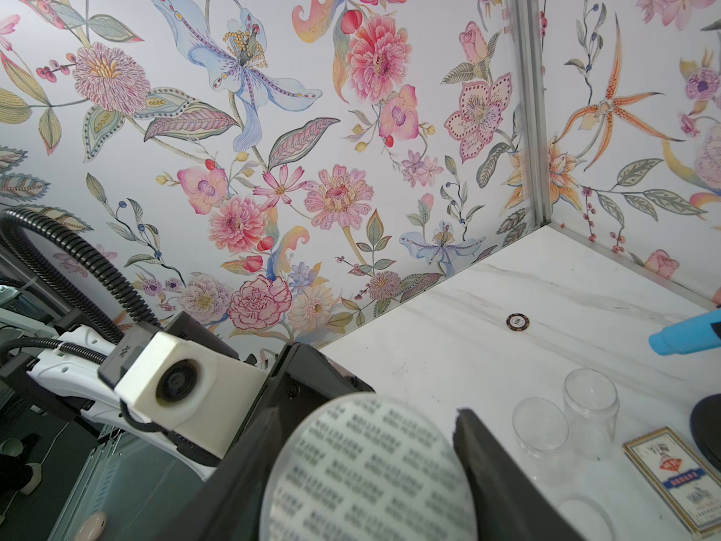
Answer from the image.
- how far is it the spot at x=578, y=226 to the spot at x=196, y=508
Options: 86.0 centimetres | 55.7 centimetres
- 86.0 centimetres
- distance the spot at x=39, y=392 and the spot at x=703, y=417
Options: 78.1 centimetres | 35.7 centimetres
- 78.1 centimetres
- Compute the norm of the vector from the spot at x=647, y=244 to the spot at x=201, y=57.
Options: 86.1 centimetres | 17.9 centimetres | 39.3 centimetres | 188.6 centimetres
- 86.1 centimetres
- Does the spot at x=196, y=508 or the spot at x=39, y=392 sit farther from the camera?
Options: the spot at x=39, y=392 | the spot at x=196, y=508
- the spot at x=39, y=392
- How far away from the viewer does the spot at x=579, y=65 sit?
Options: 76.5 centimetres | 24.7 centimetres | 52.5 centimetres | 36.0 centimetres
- 52.5 centimetres
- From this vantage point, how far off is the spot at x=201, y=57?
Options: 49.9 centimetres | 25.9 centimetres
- 49.9 centimetres
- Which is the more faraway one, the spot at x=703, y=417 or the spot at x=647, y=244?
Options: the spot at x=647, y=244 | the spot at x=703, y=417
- the spot at x=647, y=244
